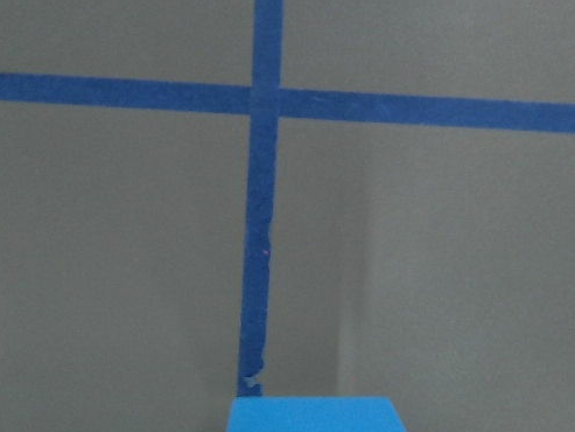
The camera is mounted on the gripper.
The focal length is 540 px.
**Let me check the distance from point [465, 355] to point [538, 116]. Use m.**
about 0.090 m

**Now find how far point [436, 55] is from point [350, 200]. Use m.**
about 0.057 m

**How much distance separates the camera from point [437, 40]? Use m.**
about 0.189 m

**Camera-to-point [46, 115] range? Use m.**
about 0.192 m

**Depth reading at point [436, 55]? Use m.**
about 0.190 m

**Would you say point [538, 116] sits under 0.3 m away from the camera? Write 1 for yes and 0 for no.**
1

